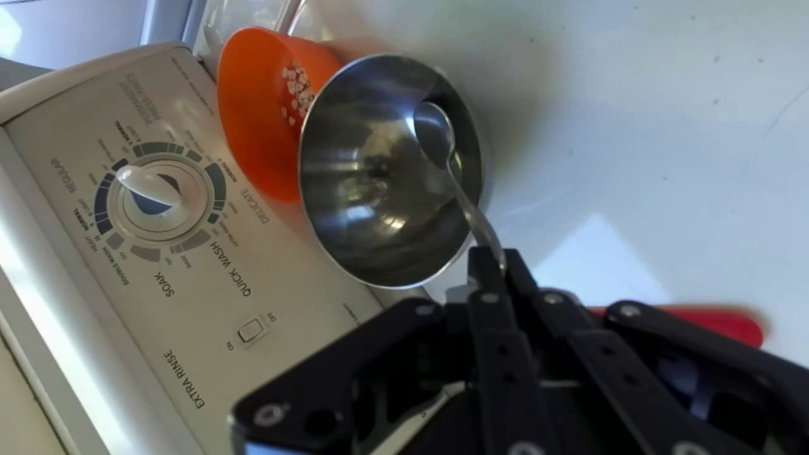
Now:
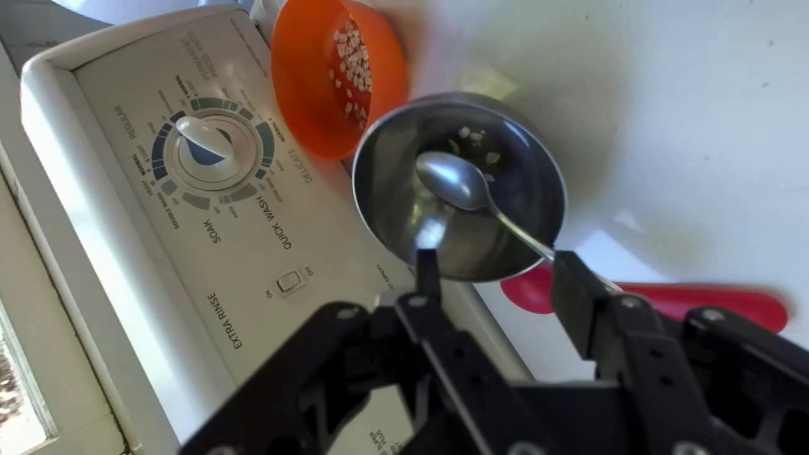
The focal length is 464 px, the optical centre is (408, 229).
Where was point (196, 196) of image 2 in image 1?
[145, 247]
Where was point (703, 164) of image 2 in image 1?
[662, 183]
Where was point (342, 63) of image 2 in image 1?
[293, 100]
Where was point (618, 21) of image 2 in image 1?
[563, 42]
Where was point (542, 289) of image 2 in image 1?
hidden
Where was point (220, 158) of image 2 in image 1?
[166, 206]
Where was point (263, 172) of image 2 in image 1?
[215, 216]
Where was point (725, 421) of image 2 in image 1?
on the gripper
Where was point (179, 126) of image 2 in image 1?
[121, 176]
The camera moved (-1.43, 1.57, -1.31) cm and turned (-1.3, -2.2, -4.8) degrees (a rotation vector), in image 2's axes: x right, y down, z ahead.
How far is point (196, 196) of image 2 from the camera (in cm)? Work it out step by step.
Same point in image 1: (145, 247)
Lens distortion: small
With the camera's turn undone = (145, 247) rotated by (1.3, 2.2, 4.8) degrees = (168, 215)
Parallax in x = 168 - 196 = -28 px
Pixels from centre = 168 - 408 = -240 px
Depth = (focal length * move right - pixels from centre * move ahead) / parallax = (464 * (-1.43) - (-240) * (-1.31)) / (-28) = (-663.52 - 314.4) / (-28) = -977.92 / (-28) = 34.9 cm
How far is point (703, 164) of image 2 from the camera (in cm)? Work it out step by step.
Same point in image 1: (662, 183)
Lens distortion: small
With the camera's turn undone = (662, 183) rotated by (1.3, 2.2, 4.8) degrees = (690, 194)
Parallax in y = 194 - 164 = 30 px
Pixels from centre = 194 - 229 = -35 px
Depth = (focal length * move down - pixels from centre * move ahead) / parallax = (464 * 1.57 - (-35) * (-1.31)) / 30 = (728.48 - 45.85) / 30 = 682.63 / 30 = 22.8 cm
